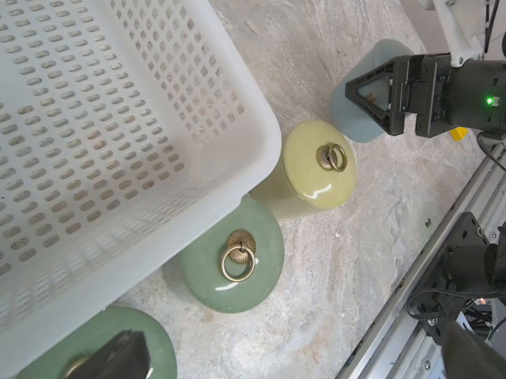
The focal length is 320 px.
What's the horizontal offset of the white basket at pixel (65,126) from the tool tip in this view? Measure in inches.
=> left 7.5 in
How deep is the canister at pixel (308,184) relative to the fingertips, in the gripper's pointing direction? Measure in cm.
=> approximately 17.1 cm
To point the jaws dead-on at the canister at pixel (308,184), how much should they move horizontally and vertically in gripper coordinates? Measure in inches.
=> right 0.3 in, then down 2.2 in
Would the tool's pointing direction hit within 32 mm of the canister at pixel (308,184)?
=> no
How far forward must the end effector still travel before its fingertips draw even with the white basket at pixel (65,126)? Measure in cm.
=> approximately 18.5 cm
